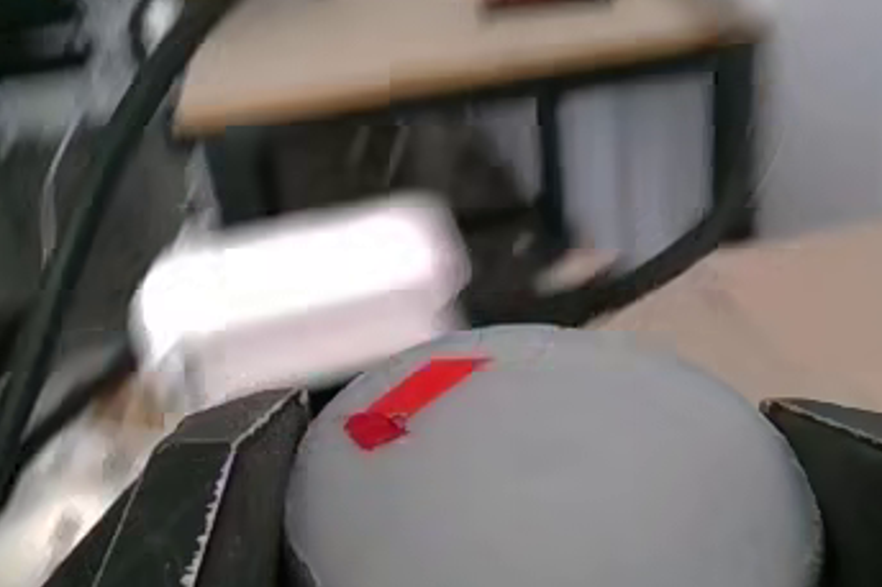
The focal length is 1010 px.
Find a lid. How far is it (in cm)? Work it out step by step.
Location: (555, 542)
Edges: (291, 553), (821, 553)
Apparent size = 821 - 291 = 530 px
Actual size ≈ 4.5 cm
Depth = focal length · actual size / apparent size = 1010 · 4.5 / 530 = 8.6 cm
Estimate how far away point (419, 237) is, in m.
0.143
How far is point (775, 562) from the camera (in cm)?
8.3
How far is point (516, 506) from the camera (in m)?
0.089
